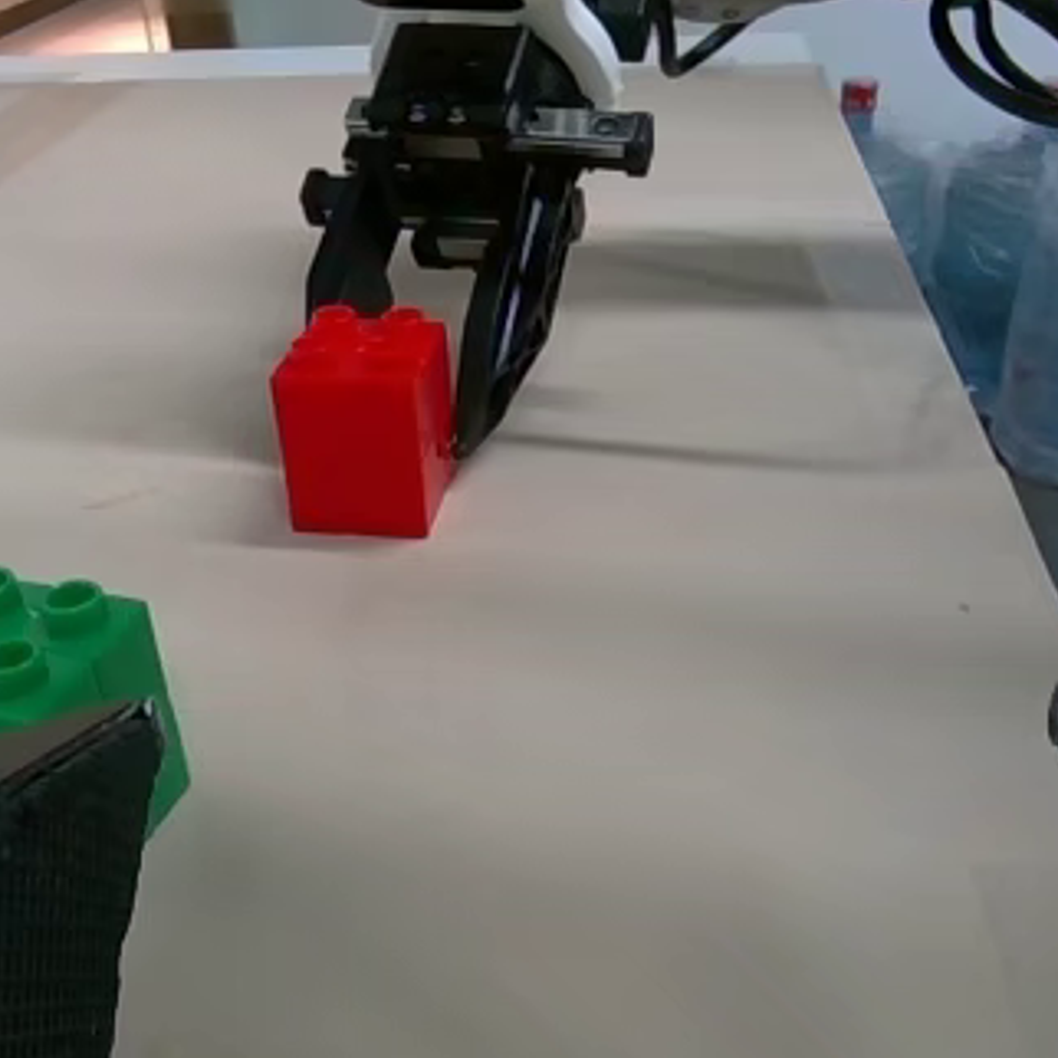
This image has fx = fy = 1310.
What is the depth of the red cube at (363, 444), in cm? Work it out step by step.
Physical size ≈ 4.4 cm
Opposite edges: (363, 320), (363, 533)
Size in pixels = 533 − 320 = 213 px
Distance from the camera = focal length × physical size / size in pixels = 1310 × 4.4 / 213 = 27.1 cm
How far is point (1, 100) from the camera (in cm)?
65.4
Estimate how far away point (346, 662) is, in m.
0.242
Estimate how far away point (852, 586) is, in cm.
25.4
